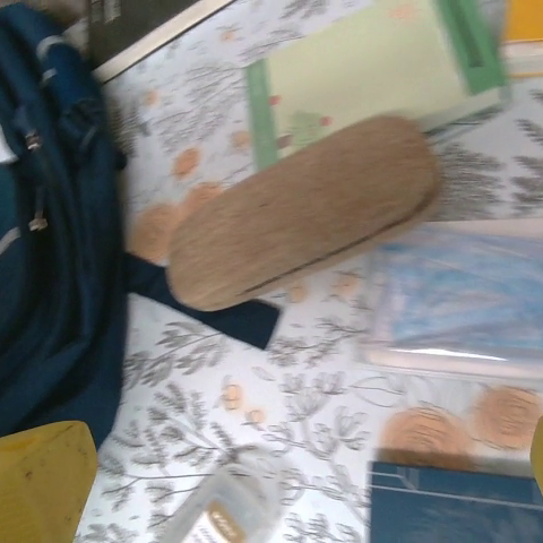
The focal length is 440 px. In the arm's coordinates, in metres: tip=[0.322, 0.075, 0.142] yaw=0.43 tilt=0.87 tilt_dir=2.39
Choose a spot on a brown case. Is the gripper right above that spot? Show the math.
Brown case: at (304, 209)
Where the gripper would land: (425, 433)
Error right in the image ≈ -0.040 m
Error up in the image ≈ 0.105 m
Image right, in the arm's axes = (cos(yaw), sin(yaw)) = (cos(0.43), sin(0.43)) = (0.909, 0.417)
Image up, in the arm's axes = (-sin(yaw), cos(yaw)) = (-0.417, 0.909)
Move = error right × image right + error up × image up = -0.040 × (0.909, 0.417) + 0.105 × (-0.417, 0.909) = (-0.080, 0.079) m
New position = tip + move = (0.322, 0.075) + (-0.080, 0.079) = (0.242, 0.154) m
Distance to move = √((-0.080)² + 0.079²) = 0.112 m
Lined up (within 0.02 m)? 0.112 ≥ 0.02, so no
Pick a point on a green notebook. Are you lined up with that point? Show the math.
Green notebook: at (378, 74)
Where the gripper would land: (425, 433)
Error right in the image ≈ -0.004 m
Error up in the image ≈ 0.203 m
Image right, in the arm's axes = (cos(yaw), sin(yaw)) = (cos(0.43), sin(0.43)) = (0.909, 0.417)
Image up, in the arm's axes = (-sin(yaw), cos(yaw)) = (-0.417, 0.909)
Move = error right × image right + error up × image up = -0.004 × (0.909, 0.417) + 0.203 × (-0.417, 0.909) = (-0.088, 0.183) m
New position = tip + move = (0.322, 0.075) + (-0.088, 0.183) = (0.234, 0.258) m
Distance to move = √((-0.088)² + 0.183²) = 0.203 m
Lined up (within 0.02 m)? 0.203 ≥ 0.02, so no
